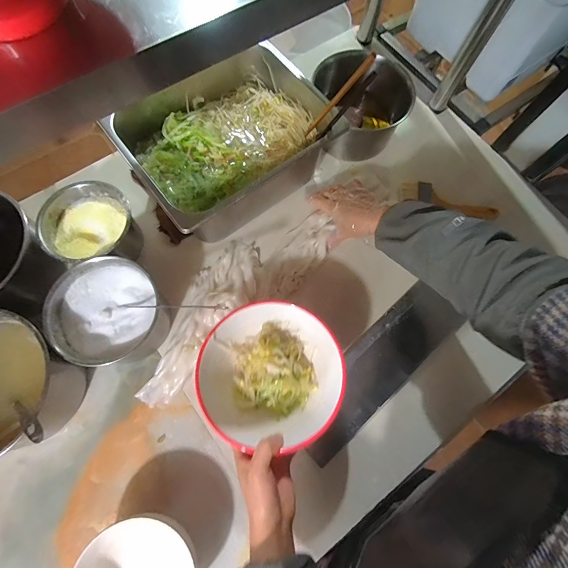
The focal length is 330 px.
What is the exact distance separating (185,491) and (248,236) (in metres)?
0.436

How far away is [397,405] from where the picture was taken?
54.4 centimetres

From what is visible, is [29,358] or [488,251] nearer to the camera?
[488,251]

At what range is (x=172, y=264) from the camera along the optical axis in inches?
24.81

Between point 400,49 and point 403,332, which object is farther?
point 400,49

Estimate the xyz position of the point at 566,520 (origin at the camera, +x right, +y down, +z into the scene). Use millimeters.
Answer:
(176, 148, 206)

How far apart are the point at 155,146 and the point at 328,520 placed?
674 mm

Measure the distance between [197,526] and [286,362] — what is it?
0.276 meters

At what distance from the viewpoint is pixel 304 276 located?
0.601m

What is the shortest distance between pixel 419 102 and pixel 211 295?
626 mm

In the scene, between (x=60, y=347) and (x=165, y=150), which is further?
(x=165, y=150)

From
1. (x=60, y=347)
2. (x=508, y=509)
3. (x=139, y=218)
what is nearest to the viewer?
(x=508, y=509)

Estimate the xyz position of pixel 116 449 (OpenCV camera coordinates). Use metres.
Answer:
(-0.264, 0.261, 0.520)

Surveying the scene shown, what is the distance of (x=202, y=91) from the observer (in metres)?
0.618

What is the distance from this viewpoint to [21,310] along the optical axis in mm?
547

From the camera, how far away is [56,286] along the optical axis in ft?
1.586

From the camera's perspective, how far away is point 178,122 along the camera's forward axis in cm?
58.5

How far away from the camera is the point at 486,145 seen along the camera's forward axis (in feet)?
2.372

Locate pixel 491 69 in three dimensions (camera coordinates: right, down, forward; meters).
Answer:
(0.453, -0.468, 0.719)

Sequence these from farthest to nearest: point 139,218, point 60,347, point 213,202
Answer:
point 139,218
point 213,202
point 60,347

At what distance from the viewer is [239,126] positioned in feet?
1.981

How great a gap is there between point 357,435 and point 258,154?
508 millimetres

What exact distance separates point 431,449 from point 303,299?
31.6cm
